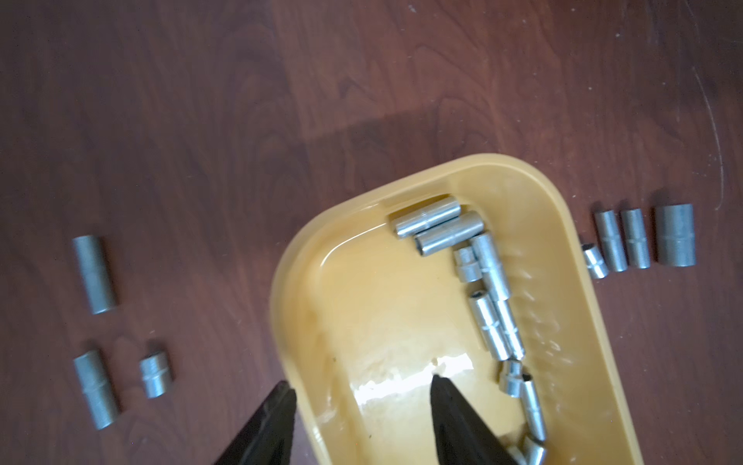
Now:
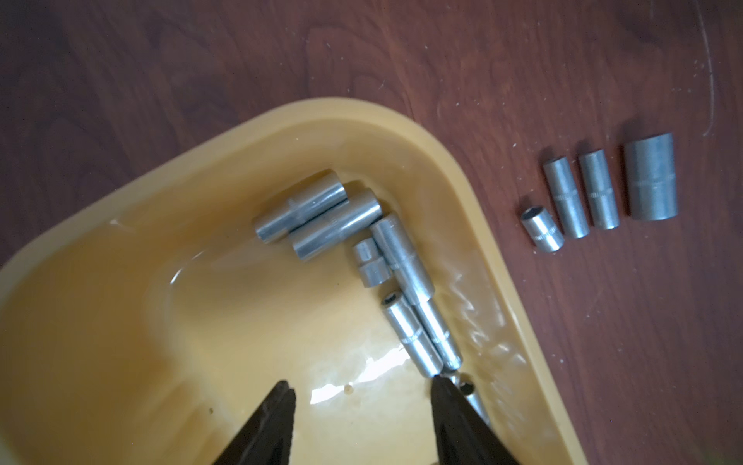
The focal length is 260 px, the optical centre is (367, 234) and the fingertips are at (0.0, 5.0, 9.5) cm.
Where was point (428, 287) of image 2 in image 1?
[507, 290]
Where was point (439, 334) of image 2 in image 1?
[509, 328]
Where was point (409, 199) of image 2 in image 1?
[503, 222]
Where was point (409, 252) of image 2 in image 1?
[497, 261]
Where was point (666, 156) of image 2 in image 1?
[688, 220]
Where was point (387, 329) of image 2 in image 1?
[469, 318]
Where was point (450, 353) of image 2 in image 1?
[516, 344]
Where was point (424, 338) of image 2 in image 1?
[499, 328]
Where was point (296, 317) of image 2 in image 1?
[406, 297]
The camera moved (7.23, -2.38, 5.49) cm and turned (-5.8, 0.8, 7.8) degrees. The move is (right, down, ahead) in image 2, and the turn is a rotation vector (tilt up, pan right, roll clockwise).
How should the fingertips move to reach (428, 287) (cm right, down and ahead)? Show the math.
Match in image 1: (507, 290)
Lens distortion: small
With the camera's turn undone = (507, 290) rotated by (5.8, -0.8, -7.8) degrees = (505, 244)
Disparity in x = 505 - 428 = 77 px
Pixels from centre = 505 - 367 = 138 px
Depth = (focal length * move right - pixels from centre * move ahead) / disparity = (260 * 7.23 - 138 * 5.49) / 77 = (1879.8 - 757.62) / 77 = 1122.18 / 77 = 14.6 cm
Right of the camera ≈ 3.4 cm
Down from the camera ≈ 2.8 cm
Offset = (right, down, depth) - fingertips = (3.4, 2.8, 14.6) - (0.0, 5.0, 9.5) = (3.4, -2.2, 5.1) cm
Would the fingertips close on that exact spot? no
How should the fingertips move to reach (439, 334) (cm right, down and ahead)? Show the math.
Match in image 1: (509, 328)
Lens distortion: small
With the camera's turn undone = (509, 328) rotated by (5.8, -0.8, -7.8) degrees = (510, 280)
Disparity in x = 510 - 439 = 71 px
Pixels from centre = 510 - 367 = 143 px
Depth = (focal length * move right - pixels from centre * move ahead) / disparity = (260 * 7.23 - 143 * 5.49) / 71 = (1879.8 - 785.07) / 71 = 1094.73 / 71 = 15.4 cm
Right of the camera ≈ 4.3 cm
Down from the camera ≈ 5.5 cm
Offset = (right, down, depth) - fingertips = (4.3, 5.5, 15.4) - (0.0, 5.0, 9.5) = (4.3, 0.5, 5.9) cm
Would the fingertips close on that exact spot? no
